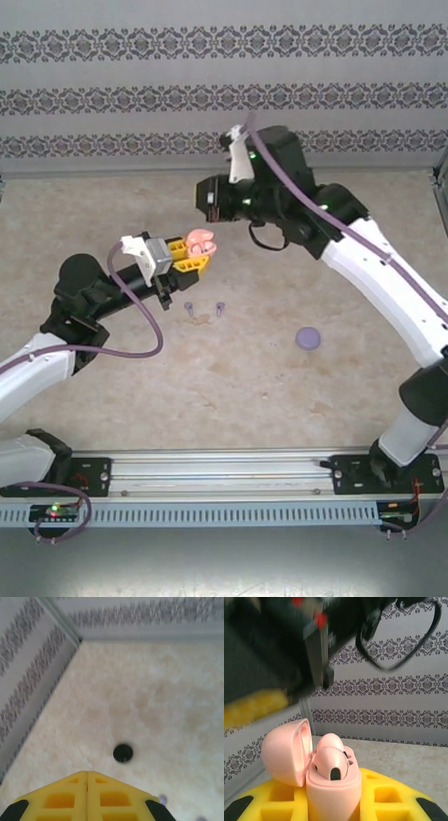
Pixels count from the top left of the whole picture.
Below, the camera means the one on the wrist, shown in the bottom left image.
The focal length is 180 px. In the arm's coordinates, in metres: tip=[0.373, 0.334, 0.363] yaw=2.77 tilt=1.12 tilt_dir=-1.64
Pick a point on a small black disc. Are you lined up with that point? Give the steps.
Small black disc: pixel (123, 753)
Spot straight below the gripper: (185, 815)
Gap right in the image ~ -0.096 m
Gap up in the image ~ 0.133 m
Image right, in the arm's axes = (cos(yaw), sin(yaw)) = (cos(2.77), sin(2.77)) = (-0.932, 0.363)
Image up, in the arm's axes = (-sin(yaw), cos(yaw)) = (-0.363, -0.932)
Move = gap right * image right + gap up * image up = -0.096 * (-0.932, 0.363) + 0.133 * (-0.363, -0.932) = (0.041, -0.159) m
New position = tip + move = (0.373, 0.334) + (0.041, -0.159) = (0.414, 0.175) m
Length of the move = sqrt(0.041**2 + (-0.159)**2) = 0.164 m
Lined up (within 0.02 m)? 0.164 >= 0.02, so no
